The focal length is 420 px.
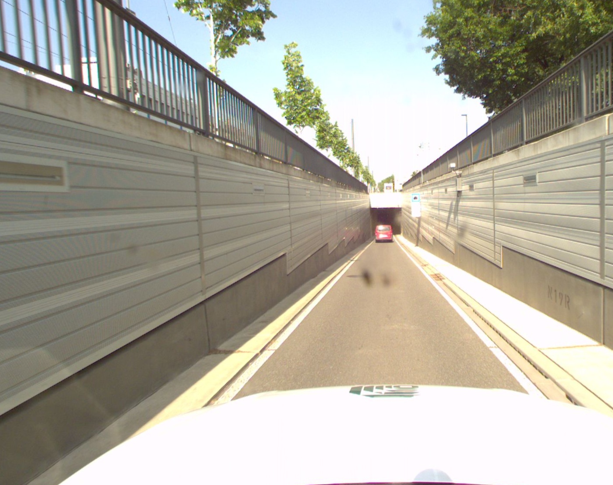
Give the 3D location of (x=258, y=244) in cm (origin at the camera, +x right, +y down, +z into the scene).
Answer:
(-77, 3, 769)

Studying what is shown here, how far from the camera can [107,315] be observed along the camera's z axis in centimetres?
368

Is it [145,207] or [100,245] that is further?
[145,207]

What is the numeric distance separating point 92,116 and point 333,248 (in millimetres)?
15051

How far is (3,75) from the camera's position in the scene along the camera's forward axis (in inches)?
115

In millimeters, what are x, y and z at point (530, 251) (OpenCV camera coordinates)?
(4054, 156, 7038)

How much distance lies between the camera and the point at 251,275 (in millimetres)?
7441

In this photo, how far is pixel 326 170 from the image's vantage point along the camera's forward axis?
60.8 ft

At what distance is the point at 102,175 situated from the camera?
3.67m

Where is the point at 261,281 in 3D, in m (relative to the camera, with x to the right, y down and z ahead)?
(-0.70, 0.67, 7.79)

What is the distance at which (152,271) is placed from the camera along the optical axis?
4386 mm

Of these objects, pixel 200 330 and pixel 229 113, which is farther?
pixel 229 113

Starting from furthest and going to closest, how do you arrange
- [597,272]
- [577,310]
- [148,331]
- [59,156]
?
[577,310]
[597,272]
[148,331]
[59,156]

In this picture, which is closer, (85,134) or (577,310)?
(85,134)

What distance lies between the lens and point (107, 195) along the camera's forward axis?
12.3 ft

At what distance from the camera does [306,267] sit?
1225 centimetres

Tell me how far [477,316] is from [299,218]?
18.7 feet

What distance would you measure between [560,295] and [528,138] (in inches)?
125

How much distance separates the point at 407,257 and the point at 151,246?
18.9 m

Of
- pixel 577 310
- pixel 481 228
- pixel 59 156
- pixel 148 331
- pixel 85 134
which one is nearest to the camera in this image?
pixel 59 156

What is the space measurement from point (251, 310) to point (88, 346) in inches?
153

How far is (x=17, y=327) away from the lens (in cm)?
290

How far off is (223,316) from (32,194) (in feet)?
10.9
